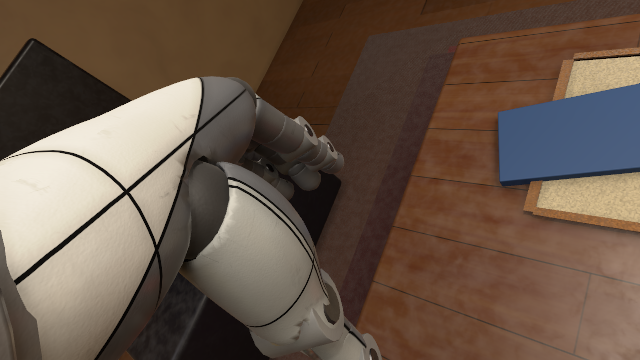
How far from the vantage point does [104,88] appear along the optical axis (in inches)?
72.36

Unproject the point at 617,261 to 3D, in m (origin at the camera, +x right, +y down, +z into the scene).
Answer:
(0.503, 0.138, 0.629)

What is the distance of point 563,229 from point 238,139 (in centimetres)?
76.5

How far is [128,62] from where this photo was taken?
2.418 metres

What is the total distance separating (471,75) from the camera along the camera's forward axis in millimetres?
978

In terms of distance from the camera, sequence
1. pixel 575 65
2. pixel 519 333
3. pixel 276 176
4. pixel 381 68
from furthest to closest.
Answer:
1. pixel 381 68
2. pixel 575 65
3. pixel 519 333
4. pixel 276 176

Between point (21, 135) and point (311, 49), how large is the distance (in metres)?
2.014

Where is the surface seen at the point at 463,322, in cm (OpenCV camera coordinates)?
(27.9, 27.7, 72.4)

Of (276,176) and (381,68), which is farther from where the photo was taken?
(381,68)

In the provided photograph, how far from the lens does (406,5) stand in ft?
8.286

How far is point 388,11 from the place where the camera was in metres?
2.612

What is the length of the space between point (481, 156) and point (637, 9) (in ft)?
4.614

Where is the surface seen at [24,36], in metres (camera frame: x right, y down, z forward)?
(-1.607, -0.780, 2.023)

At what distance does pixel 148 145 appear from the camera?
0.250 ft

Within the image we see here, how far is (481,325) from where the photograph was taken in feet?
2.308

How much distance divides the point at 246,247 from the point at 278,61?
3288mm

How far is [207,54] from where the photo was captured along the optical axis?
110.69 inches

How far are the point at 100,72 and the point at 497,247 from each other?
8.058 ft

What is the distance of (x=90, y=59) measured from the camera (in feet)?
7.419

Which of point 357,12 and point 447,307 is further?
point 357,12

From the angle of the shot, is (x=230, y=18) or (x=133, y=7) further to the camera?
(x=230, y=18)

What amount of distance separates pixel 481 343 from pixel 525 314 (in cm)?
9.5

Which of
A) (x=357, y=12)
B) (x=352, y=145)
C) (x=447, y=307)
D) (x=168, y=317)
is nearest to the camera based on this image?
(x=447, y=307)
